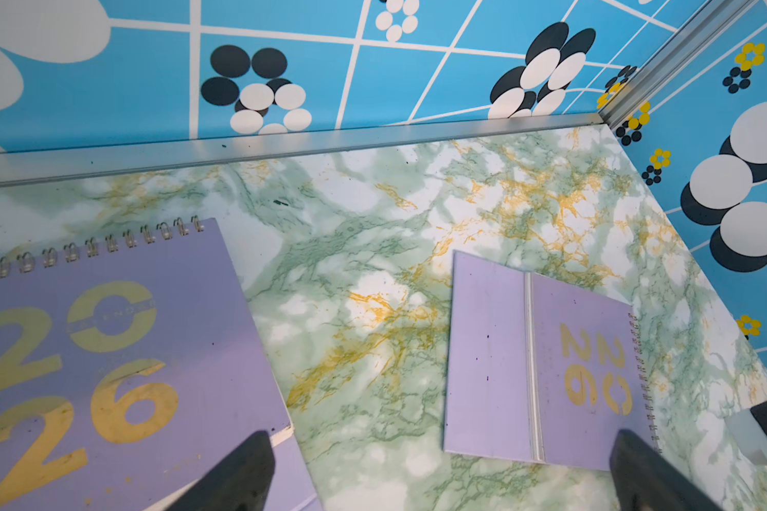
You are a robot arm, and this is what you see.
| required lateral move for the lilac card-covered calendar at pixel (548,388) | right |
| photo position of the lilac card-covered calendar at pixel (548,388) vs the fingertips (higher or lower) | higher |
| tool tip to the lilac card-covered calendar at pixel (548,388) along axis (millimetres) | 157 |
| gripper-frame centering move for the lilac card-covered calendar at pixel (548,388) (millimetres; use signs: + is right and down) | (98, 148) |
